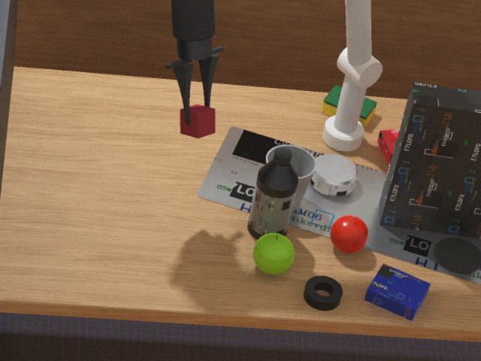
Tell me how far it is between the surface at (277, 301) and the block near (198, 121). (in cm) Tell me briefly.
Approximately 33 cm.
How far would I have to move to get from the bottle near (273, 195) to the can near (334, 175) in a straight line (cm)? Tell me briefly.
Estimated: 21 cm.
Please tell me the depth of the bottle near (273, 195) as seen from the camera. (in cm) Tell me briefly.
252 cm.
Along the viewing direction, how far away is the block near (198, 121) (cm)? Tell me briefly.
About 249 cm from the camera.
So how far away from us is the can near (334, 175) in this picture (cm)? Tell me briefly.
Close to 270 cm.
Does the surface at (376, 356) fall at a range of less than 200 cm from the camera?
No
Give the depth of the surface at (431, 307) relative to the camera. (in cm) Answer in a sentence.
The camera is 253 cm from the surface at (431, 307).
